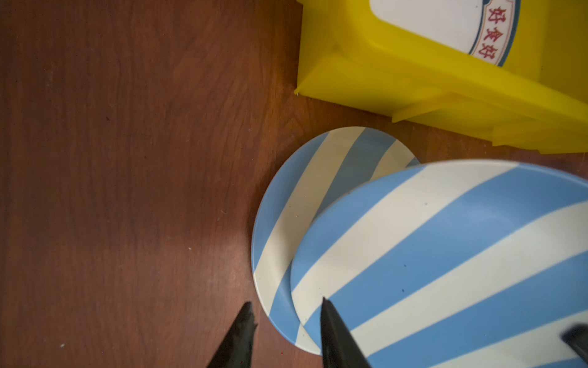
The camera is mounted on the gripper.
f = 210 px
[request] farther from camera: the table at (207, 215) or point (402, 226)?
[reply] table at (207, 215)
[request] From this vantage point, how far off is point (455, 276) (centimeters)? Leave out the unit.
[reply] 13.8
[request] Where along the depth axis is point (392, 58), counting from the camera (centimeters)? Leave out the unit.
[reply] 9.5
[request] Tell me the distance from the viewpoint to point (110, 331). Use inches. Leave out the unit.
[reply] 5.5
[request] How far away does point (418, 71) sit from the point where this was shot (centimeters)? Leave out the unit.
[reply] 10.1
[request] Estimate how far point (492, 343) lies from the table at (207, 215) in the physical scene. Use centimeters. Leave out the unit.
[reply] 22.6
